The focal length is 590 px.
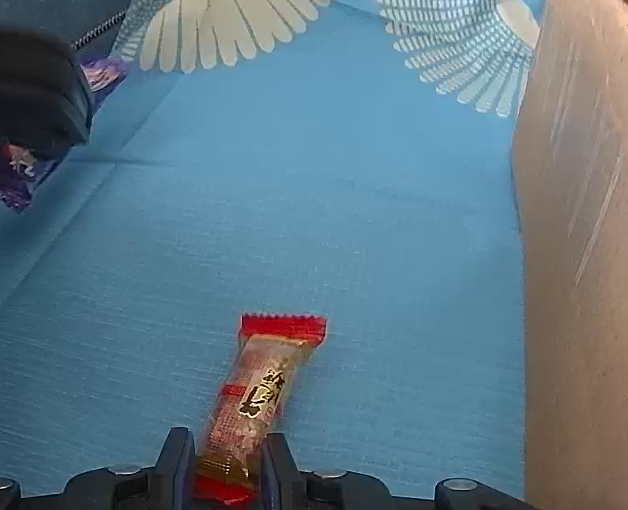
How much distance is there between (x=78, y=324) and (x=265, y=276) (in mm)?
77

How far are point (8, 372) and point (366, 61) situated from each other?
314 millimetres

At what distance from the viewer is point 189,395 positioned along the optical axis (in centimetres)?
19.1

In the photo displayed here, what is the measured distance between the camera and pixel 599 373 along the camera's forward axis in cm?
13.7

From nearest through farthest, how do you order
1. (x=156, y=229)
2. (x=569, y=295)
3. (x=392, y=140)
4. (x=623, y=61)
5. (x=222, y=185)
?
(x=623, y=61) → (x=569, y=295) → (x=156, y=229) → (x=222, y=185) → (x=392, y=140)

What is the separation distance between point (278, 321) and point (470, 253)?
0.372ft

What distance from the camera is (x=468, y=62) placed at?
42.2cm

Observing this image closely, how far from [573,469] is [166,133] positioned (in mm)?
275

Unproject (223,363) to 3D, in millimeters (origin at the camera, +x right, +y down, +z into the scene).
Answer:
(-32, 38, 204)

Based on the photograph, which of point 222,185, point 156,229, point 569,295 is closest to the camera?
point 569,295

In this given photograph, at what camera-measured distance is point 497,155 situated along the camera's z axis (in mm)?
337

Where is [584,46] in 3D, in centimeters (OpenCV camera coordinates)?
(10.2, -7.8, 19.4)

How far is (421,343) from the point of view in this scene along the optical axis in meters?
0.22

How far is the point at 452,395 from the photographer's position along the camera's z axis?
7.94 inches

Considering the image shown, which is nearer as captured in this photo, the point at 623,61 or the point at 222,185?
the point at 623,61

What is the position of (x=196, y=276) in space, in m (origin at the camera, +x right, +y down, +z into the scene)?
(-0.048, 0.009, 0.238)

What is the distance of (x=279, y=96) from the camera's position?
0.36 metres

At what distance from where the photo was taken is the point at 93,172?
0.978 feet

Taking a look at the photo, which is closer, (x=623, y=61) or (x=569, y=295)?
(x=623, y=61)

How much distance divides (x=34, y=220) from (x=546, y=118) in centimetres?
24.9

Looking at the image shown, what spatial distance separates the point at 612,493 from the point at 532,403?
0.08m

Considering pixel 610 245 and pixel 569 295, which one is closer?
pixel 610 245

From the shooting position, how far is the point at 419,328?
0.739 ft
